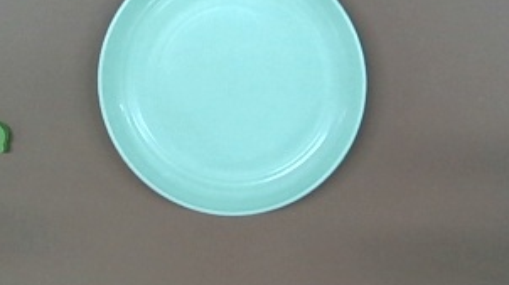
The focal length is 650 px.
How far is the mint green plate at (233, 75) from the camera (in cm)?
48.4
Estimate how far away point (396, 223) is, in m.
0.530
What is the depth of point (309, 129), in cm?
50.9
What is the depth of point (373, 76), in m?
0.506
